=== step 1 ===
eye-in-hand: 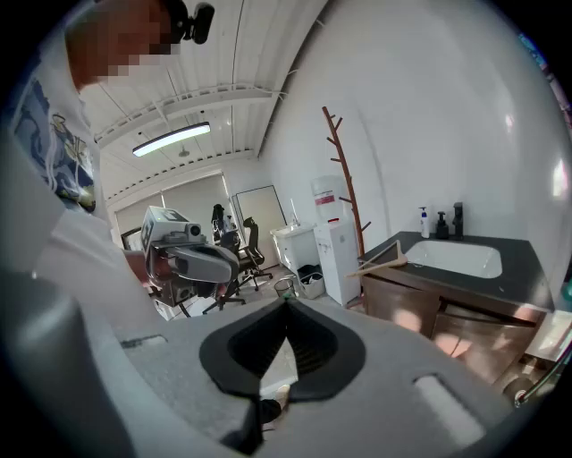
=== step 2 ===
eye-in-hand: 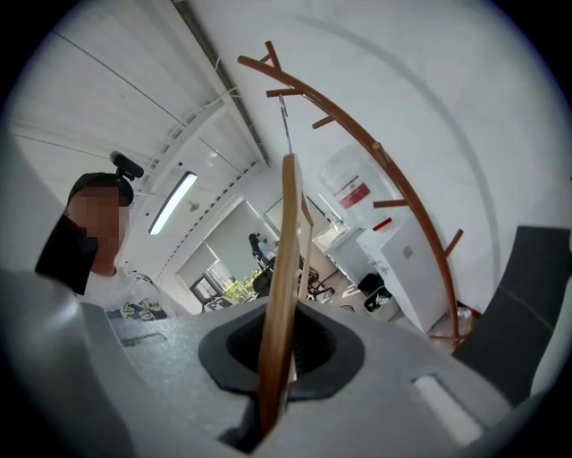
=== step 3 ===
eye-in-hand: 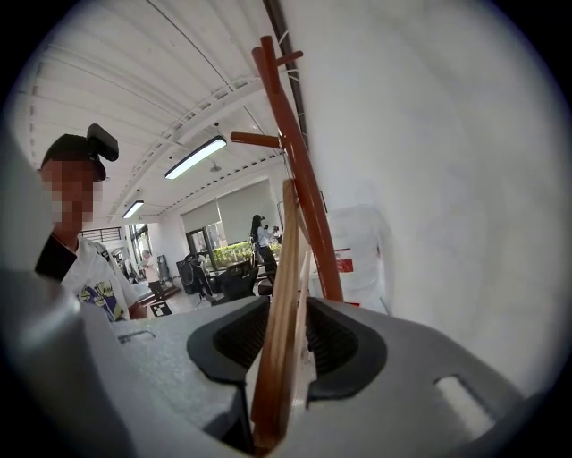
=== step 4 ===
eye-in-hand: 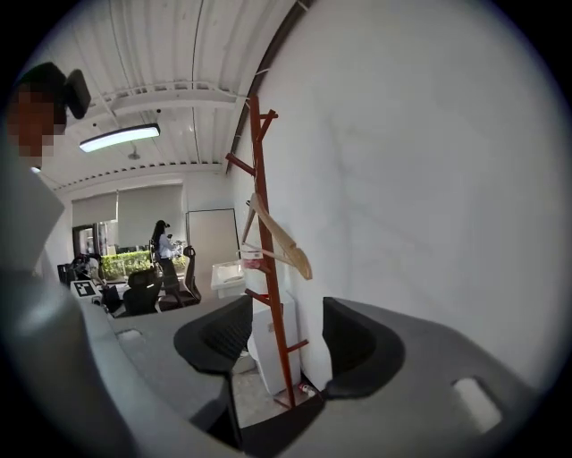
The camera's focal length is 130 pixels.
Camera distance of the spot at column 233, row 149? 2.2 metres
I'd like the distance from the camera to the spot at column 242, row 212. 1.9 metres
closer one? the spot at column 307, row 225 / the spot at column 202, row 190 the spot at column 307, row 225
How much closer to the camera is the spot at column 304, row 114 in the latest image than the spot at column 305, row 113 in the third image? 1.0 metres
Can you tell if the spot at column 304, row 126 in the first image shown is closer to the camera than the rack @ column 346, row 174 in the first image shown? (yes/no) no
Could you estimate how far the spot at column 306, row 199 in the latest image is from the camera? 0.6 metres
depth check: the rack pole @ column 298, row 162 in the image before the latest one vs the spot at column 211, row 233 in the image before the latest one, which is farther the spot at column 211, row 233 in the image before the latest one
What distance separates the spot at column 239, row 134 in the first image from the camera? 2.4 metres
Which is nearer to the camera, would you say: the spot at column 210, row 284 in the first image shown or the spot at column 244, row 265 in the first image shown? the spot at column 210, row 284 in the first image shown
